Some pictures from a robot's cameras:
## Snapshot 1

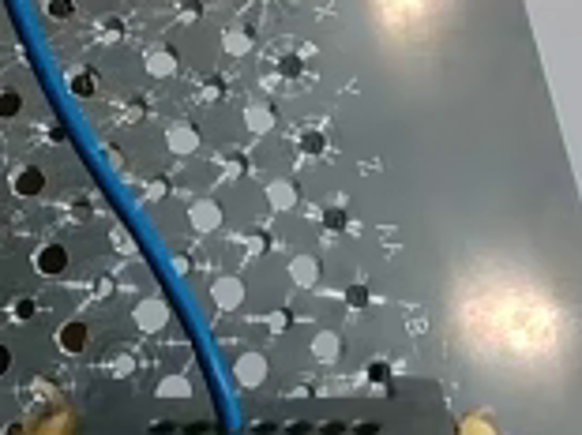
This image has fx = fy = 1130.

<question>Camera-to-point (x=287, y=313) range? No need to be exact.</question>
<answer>Point (x=287, y=313) lies at roughly 28 cm from the camera.</answer>
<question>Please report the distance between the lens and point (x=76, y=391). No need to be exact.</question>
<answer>From where the picture was taken, point (x=76, y=391) is about 27 cm away.</answer>
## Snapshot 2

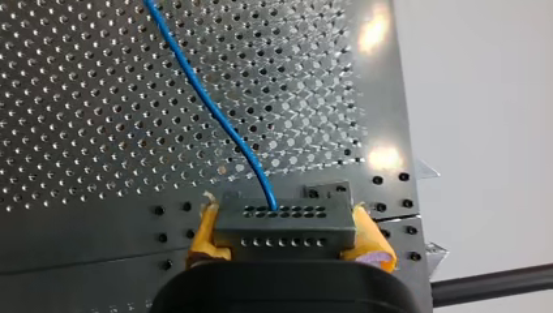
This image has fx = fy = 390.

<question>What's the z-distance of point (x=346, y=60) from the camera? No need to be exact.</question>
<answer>Point (x=346, y=60) is at a depth of 43 cm.</answer>
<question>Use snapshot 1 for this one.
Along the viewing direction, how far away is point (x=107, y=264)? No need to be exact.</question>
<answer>The camera sees point (x=107, y=264) at a depth of 27 cm.</answer>
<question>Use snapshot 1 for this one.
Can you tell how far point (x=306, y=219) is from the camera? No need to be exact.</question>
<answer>The distance from the camera to point (x=306, y=219) is 28 cm.</answer>
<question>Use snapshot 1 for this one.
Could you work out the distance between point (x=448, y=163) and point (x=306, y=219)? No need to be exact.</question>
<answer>In the real scene, point (x=448, y=163) and point (x=306, y=219) are separated by 4 cm, point to point.</answer>
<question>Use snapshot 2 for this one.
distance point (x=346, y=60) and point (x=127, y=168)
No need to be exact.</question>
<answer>Point (x=346, y=60) and point (x=127, y=168) are 26 cm apart.</answer>
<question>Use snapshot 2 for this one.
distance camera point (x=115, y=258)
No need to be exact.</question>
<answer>The camera is separated from point (x=115, y=258) by 43 cm.</answer>
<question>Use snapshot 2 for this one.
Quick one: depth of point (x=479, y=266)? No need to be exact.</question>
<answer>The depth of point (x=479, y=266) is 47 cm.</answer>
